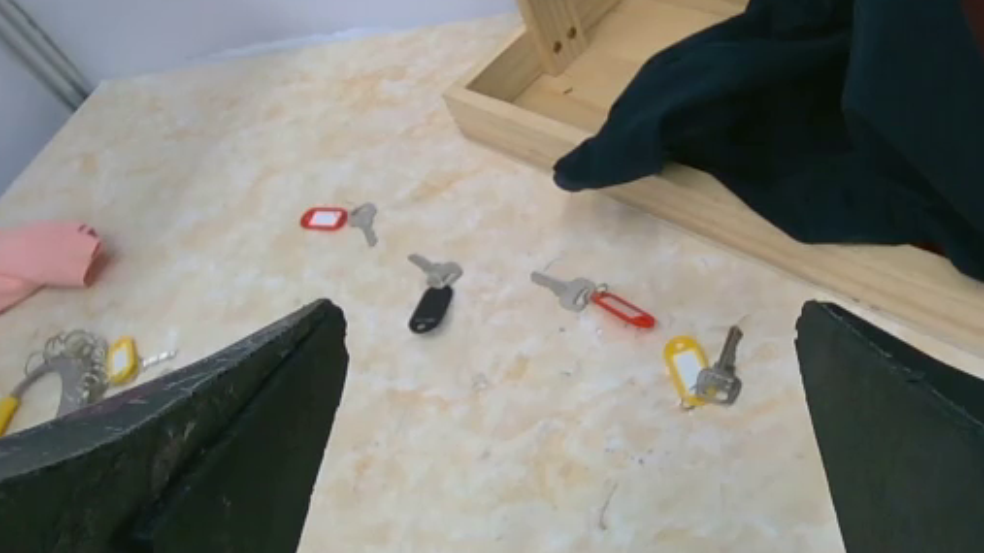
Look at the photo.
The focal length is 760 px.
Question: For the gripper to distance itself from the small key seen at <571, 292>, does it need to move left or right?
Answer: Right

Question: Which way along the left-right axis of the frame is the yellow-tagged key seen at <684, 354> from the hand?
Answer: Right

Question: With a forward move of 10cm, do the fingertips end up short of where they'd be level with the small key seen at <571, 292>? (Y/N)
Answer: Y

